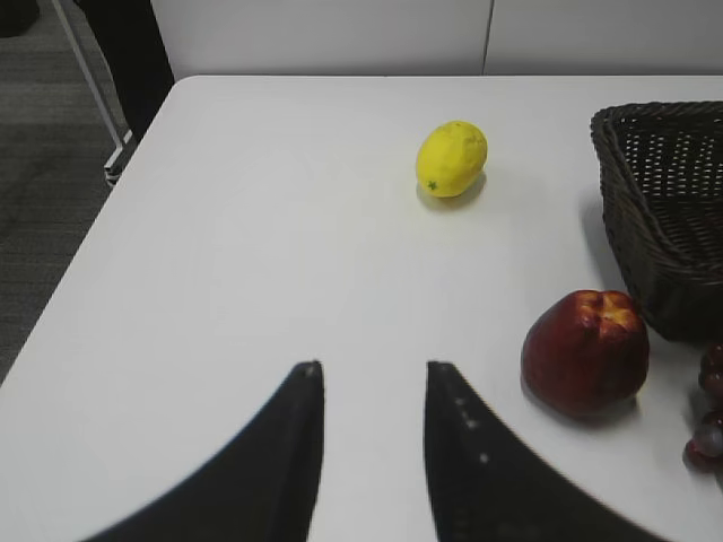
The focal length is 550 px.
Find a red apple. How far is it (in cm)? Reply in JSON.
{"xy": [586, 352], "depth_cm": 31.7}
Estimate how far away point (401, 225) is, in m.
0.488
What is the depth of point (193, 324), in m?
0.428
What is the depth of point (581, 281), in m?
0.436
